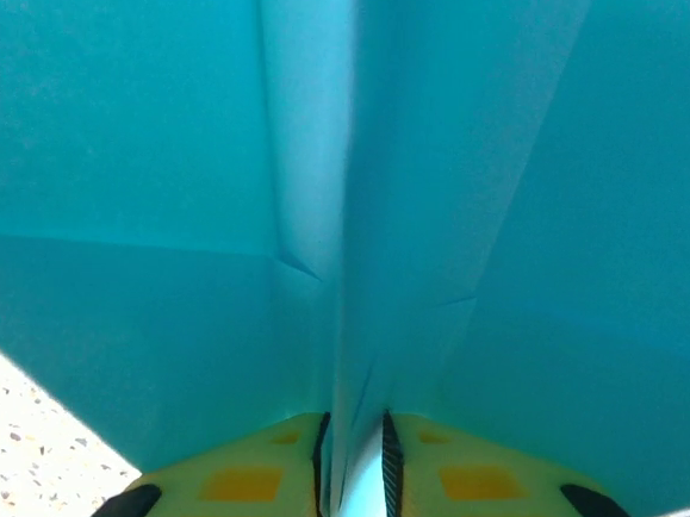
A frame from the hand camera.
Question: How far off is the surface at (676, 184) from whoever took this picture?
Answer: around 0.076 metres

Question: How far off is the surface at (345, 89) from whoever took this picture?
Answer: around 0.074 metres

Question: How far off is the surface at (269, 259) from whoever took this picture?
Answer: around 0.088 metres

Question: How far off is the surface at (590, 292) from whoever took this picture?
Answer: around 0.083 metres

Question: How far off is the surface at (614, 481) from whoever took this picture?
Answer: around 0.068 metres

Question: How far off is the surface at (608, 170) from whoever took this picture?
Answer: around 0.077 metres

